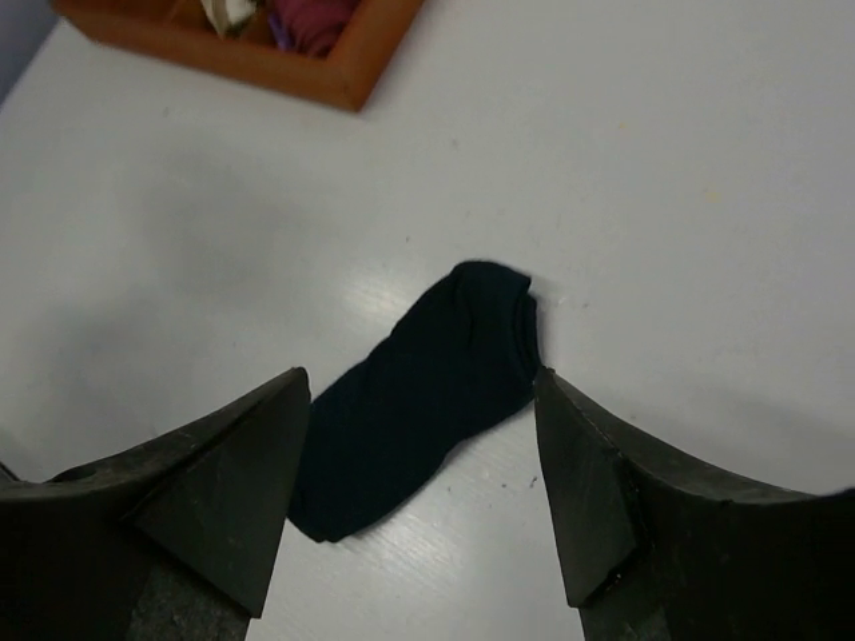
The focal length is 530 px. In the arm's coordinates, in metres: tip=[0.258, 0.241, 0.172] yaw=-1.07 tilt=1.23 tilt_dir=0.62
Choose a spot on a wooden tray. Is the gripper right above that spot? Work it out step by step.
Wooden tray: pixel (170, 30)
Where the gripper would land: (521, 440)
Error right in the image ~ -0.254 m
Error up in the image ~ 0.321 m
Image right, in the arm's axes = (cos(yaw), sin(yaw)) = (cos(-1.07), sin(-1.07)) = (0.480, -0.877)
Image up, in the arm's axes = (-sin(yaw), cos(yaw)) = (0.877, 0.480)
Move = error right * image right + error up * image up = -0.254 * (0.480, -0.877) + 0.321 * (0.877, 0.480) = (0.160, 0.377) m
Goal = tip + move = (0.258, 0.241) + (0.160, 0.377) = (0.418, 0.618) m
Distance to move = sqrt(0.160**2 + 0.377**2) = 0.410 m
Lined up (within 0.02 m)? 0.410 >= 0.02, so no
